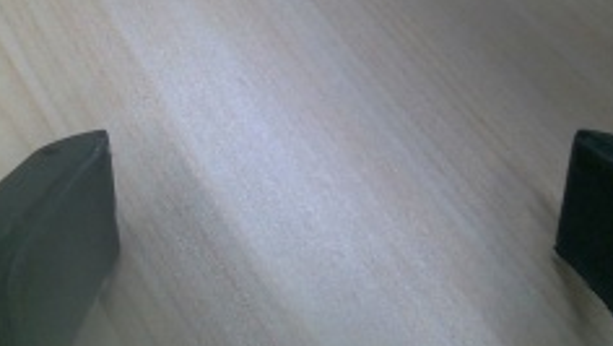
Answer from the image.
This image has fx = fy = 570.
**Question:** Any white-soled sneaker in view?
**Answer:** No.

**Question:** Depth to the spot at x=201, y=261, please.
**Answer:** 0.103 m.

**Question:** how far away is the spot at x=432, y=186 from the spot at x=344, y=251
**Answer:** 0.022 m.

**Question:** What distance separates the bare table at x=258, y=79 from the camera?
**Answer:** 0.119 m.

